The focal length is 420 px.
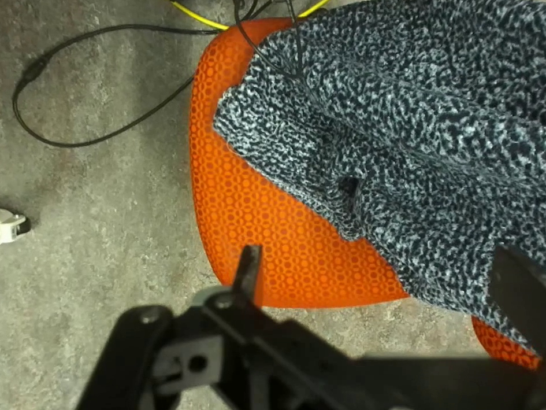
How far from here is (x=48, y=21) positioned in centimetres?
109.2

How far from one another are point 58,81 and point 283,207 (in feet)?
2.514

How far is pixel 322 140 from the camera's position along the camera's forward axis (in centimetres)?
66.5

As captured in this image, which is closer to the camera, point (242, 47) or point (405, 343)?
point (242, 47)

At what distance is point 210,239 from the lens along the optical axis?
0.772 m

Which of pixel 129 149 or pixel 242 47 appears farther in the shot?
pixel 129 149

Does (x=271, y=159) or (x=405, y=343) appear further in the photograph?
(x=405, y=343)

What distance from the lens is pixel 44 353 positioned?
1368mm

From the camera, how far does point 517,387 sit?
8.4 centimetres

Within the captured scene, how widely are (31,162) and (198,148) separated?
70.8cm

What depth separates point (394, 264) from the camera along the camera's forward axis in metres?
0.625

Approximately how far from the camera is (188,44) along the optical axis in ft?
3.688

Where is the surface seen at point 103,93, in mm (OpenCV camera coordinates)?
(-448, -295, 1145)

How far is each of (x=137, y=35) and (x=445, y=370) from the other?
1.189 metres

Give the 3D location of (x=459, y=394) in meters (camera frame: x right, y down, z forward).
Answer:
(0.037, 0.038, 0.083)

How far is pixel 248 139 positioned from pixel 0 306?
1.098 m

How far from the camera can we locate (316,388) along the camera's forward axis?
0.079 metres

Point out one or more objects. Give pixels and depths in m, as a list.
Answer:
- seat (294, 255): 0.755 m
